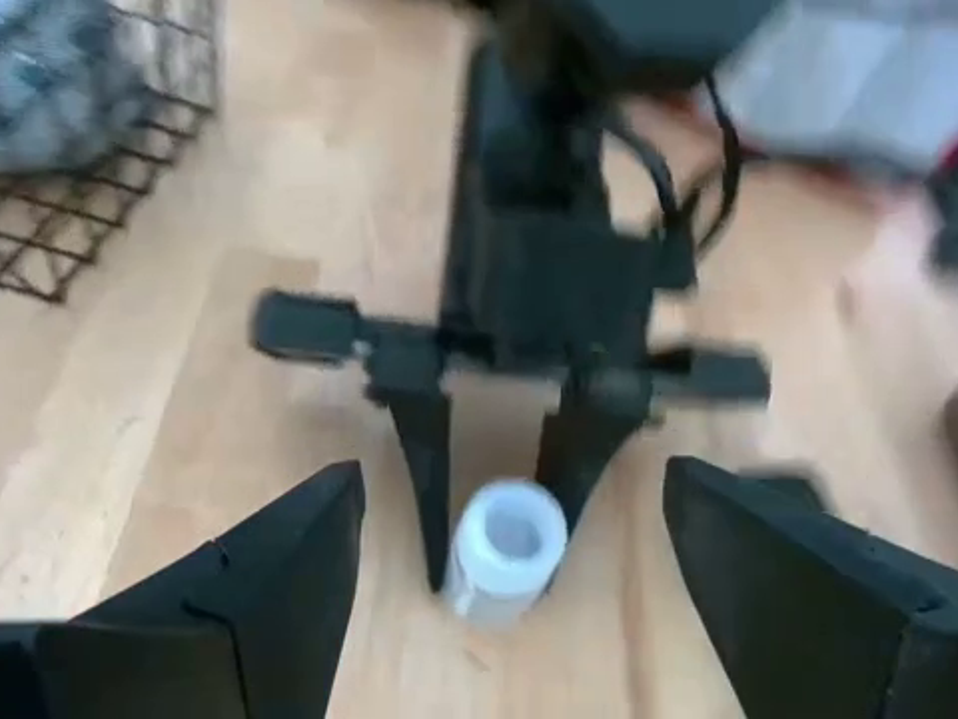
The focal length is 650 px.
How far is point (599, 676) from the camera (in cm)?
22.2
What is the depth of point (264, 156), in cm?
35.3
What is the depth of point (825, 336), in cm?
33.7
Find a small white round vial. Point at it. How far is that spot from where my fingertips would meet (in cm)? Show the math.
Where the fingertips would meet: pixel (516, 481), depth: about 11.0 cm
Small white round vial: pixel (511, 532), depth: about 19.3 cm
Ahead = object depth - fingertip depth = 19.3 - 11.0 = 8.3 cm
Right of the fingertips: about 0.6 cm
Down from the fingertips: about 3.0 cm
Total distance = sqrt(ahead^2 + right^2 + down^2) = sqrt(8.3^2 + 0.6^2 + 3.0^2) = 8.8 cm
